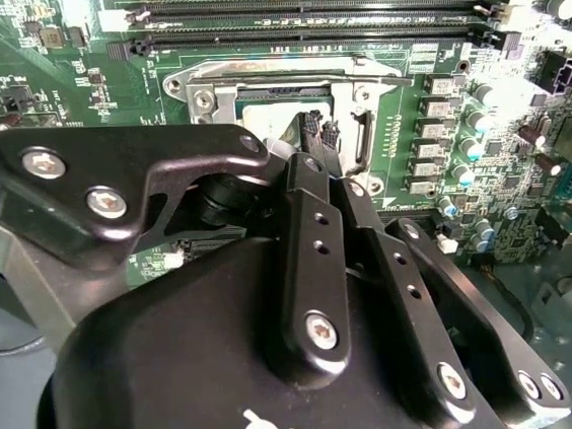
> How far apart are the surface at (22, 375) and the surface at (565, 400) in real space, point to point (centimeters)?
My estimate is 21.8 cm.
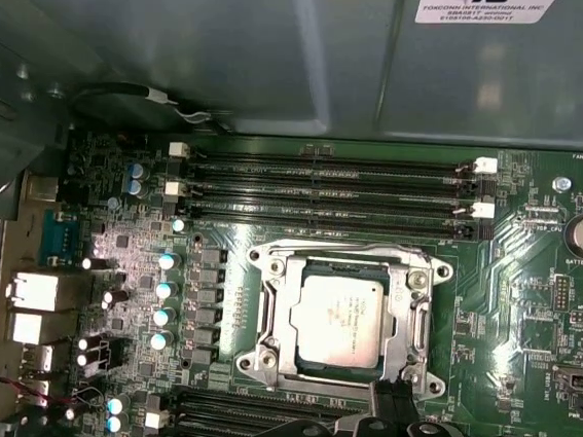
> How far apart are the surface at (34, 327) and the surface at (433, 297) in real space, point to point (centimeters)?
My estimate is 19.3 cm.
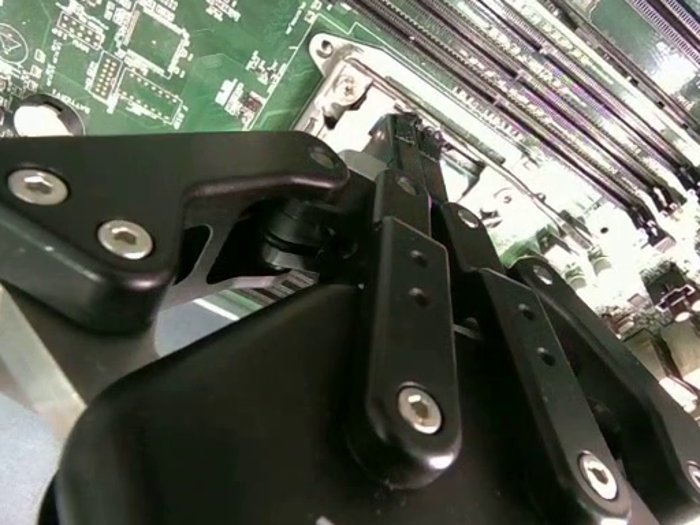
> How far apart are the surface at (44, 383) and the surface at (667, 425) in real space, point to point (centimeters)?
My estimate is 10.3 cm.
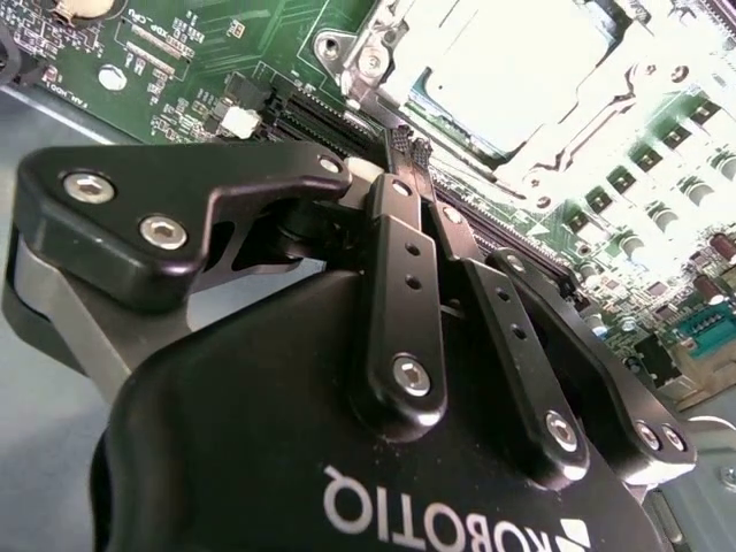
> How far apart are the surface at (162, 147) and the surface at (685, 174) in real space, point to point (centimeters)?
My estimate is 17.0 cm.
